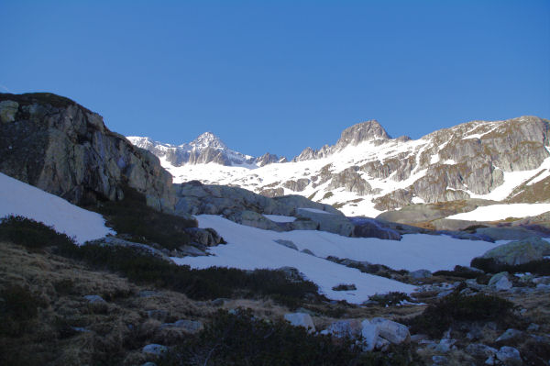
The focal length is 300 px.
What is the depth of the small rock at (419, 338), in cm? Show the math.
Edges: (410, 338), (427, 338)
Real span: about 34.1 cm
Span in pixels = 427 - 410 = 17 px
Distance = focal length * real span / span in pixels = 300 * 34.1 / 17 = 601.8 cm
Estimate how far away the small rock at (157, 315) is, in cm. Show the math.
Edges: (146, 312), (167, 316)
Real span: about 40.2 cm
Span in pixels = sqrt((167 - 146)^2 + (316 - 312)^2) = 21 px
Distance = focal length * real span / span in pixels = 300 * 40.2 / 21 = 574.3 cm
